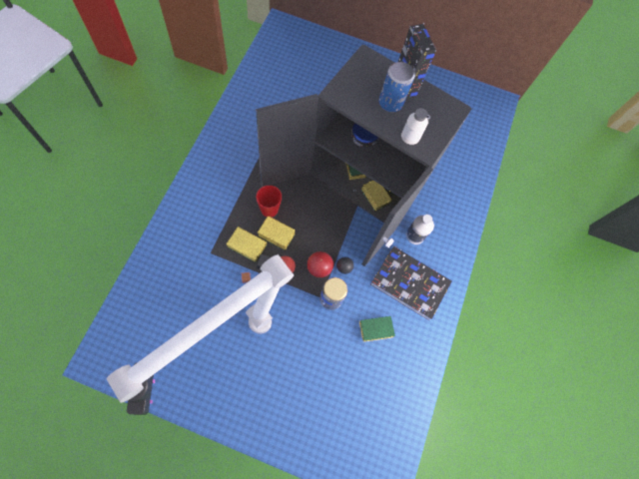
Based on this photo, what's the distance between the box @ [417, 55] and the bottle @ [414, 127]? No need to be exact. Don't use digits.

Seventeen centimetres.

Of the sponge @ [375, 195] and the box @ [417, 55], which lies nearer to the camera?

The box.

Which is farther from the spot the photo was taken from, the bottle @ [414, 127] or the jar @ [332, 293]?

The jar.

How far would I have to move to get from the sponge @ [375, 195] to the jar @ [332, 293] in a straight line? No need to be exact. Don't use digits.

Forty-one centimetres.

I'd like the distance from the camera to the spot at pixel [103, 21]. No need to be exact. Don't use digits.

Two hundred forty-five centimetres.

